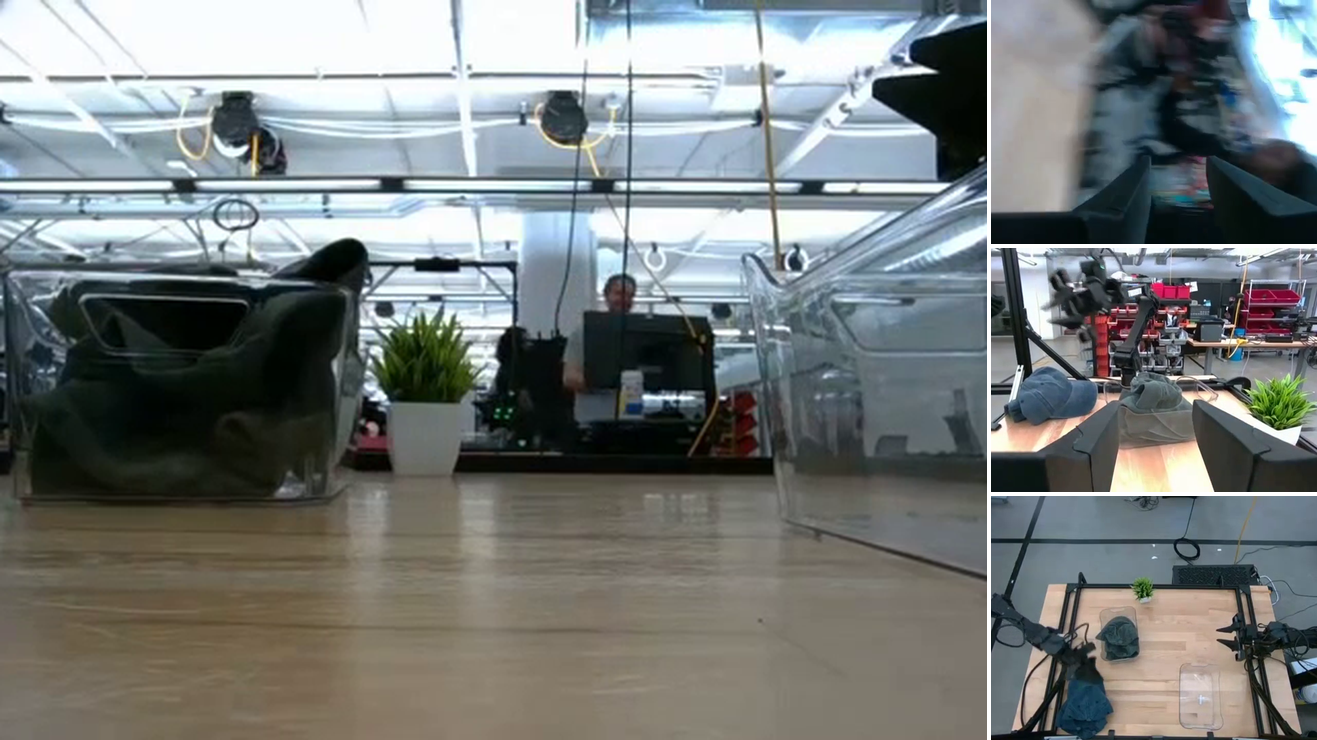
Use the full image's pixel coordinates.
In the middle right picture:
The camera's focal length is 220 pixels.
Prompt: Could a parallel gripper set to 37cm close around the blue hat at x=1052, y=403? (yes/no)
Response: yes

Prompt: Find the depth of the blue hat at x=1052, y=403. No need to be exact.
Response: 58cm

